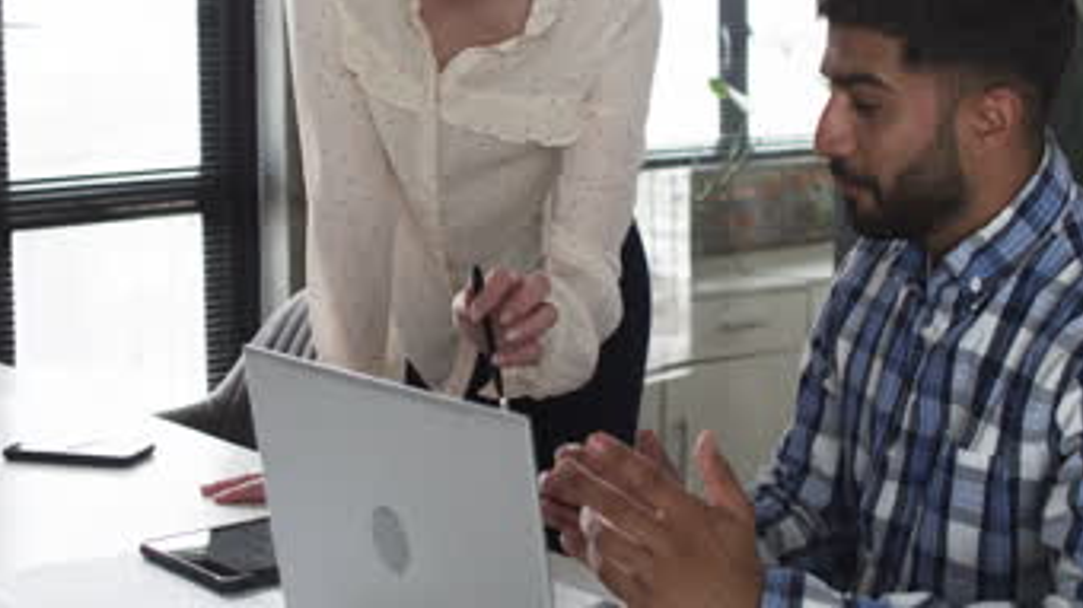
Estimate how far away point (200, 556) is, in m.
1.492
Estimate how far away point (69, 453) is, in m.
1.922
